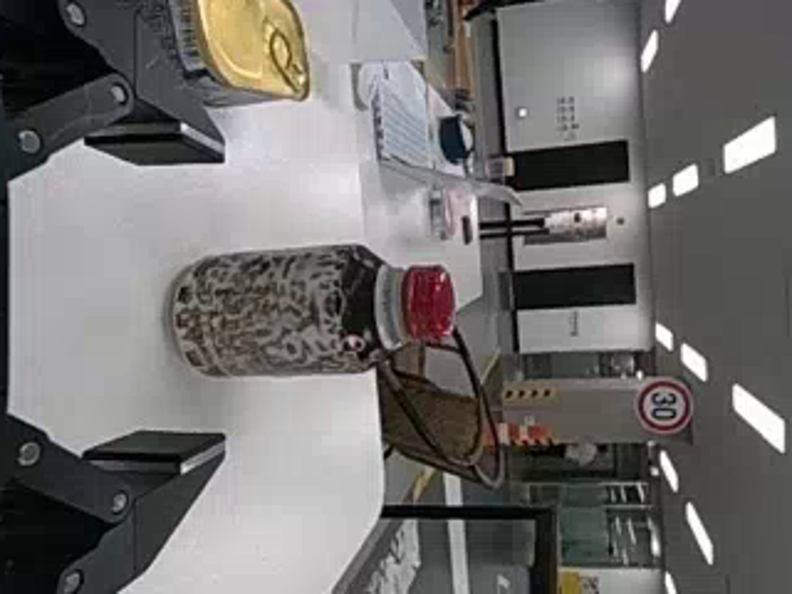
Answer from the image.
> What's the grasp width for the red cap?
25 millimetres.
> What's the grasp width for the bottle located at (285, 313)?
60 millimetres.
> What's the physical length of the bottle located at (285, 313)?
136 millimetres.
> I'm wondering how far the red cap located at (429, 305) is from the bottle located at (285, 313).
66 millimetres.
